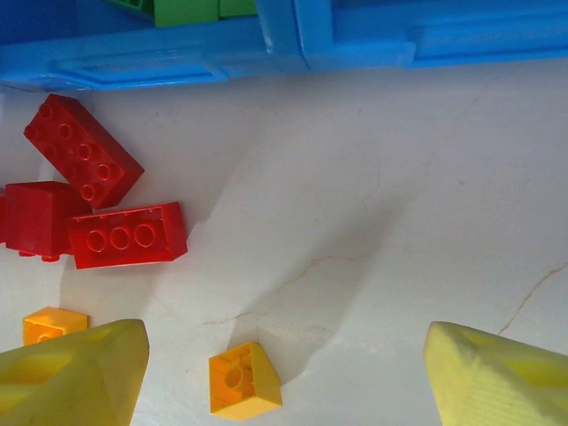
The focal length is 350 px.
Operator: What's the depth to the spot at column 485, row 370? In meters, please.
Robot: 0.068 m
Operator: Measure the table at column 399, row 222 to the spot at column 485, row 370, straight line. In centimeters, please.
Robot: 12.3 cm
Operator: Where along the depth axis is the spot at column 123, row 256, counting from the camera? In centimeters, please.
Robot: 19.8 cm
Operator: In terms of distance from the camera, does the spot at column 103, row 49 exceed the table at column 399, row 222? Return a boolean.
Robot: false
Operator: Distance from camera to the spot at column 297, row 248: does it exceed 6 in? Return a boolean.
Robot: true
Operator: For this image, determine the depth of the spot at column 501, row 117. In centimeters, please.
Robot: 17.0 cm
